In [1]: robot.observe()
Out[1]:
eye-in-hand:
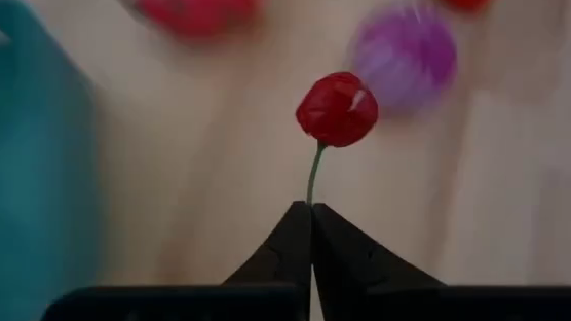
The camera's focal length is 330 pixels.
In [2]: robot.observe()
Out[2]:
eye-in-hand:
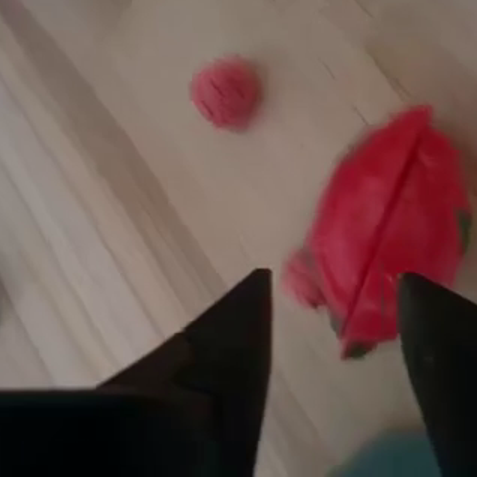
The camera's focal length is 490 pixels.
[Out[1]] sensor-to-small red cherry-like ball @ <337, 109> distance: 10.5 cm
